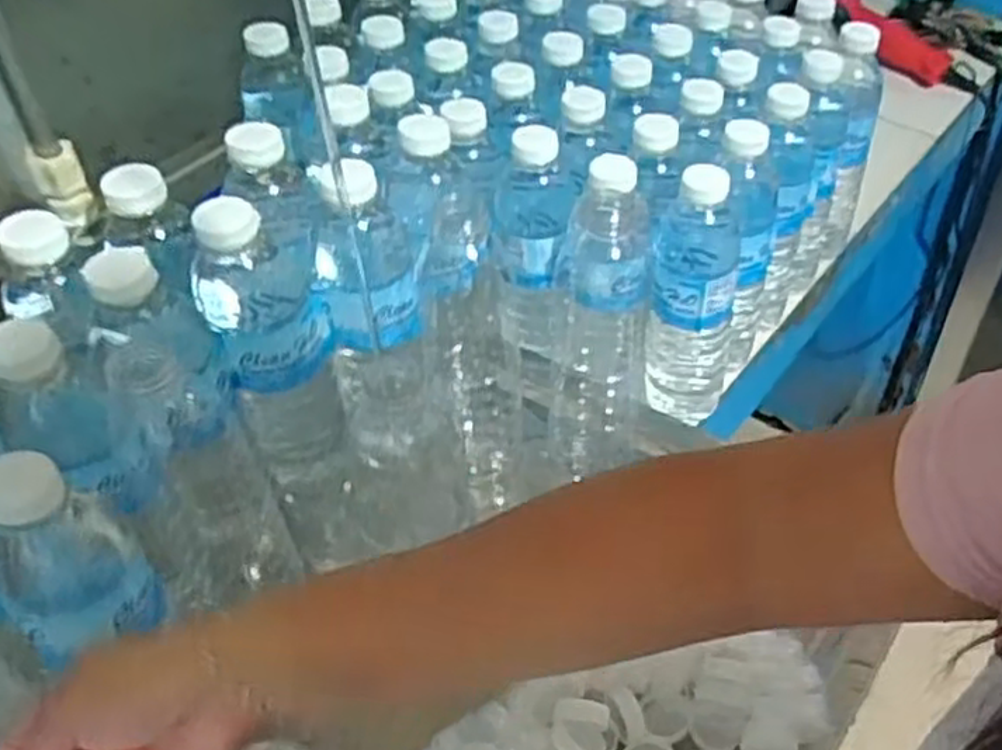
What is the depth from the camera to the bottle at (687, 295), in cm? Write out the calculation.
Opposite edges: (705, 163), (678, 421)
True size parallel to the image plane ≈ 19.0 cm
Size in pixels = √((705 − 678)² + (421 − 163)²) = 259 px
Focal length ≈ 940 px
Distance = focal length × true size ÷ size in pixels = 940 × 19.0 ÷ 259 = 69.0 cm
